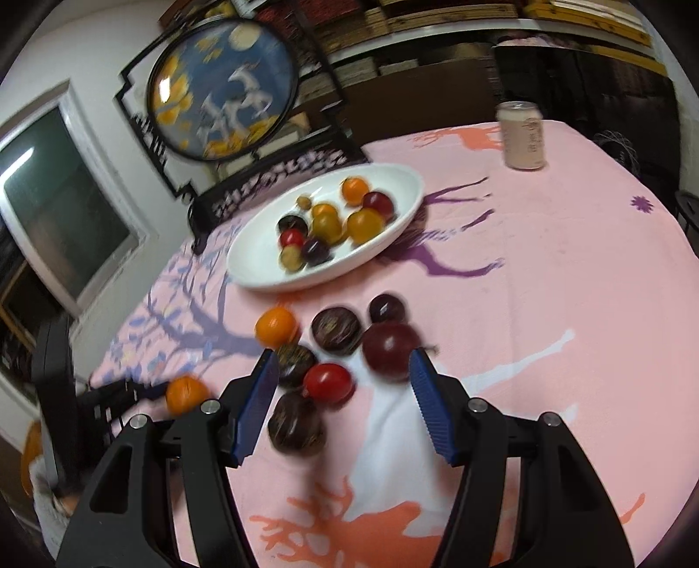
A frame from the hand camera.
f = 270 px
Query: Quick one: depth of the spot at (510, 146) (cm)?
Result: Somewhere near 27.3 cm.
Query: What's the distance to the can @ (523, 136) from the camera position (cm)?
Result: Around 24.8 cm.
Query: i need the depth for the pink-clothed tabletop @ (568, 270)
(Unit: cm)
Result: That's 16.1 cm.
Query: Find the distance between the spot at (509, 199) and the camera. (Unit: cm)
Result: It's about 24.9 cm away.
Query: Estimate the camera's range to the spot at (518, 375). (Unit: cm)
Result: Somewhere near 13.4 cm.
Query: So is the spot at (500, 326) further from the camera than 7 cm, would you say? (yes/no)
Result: Yes.
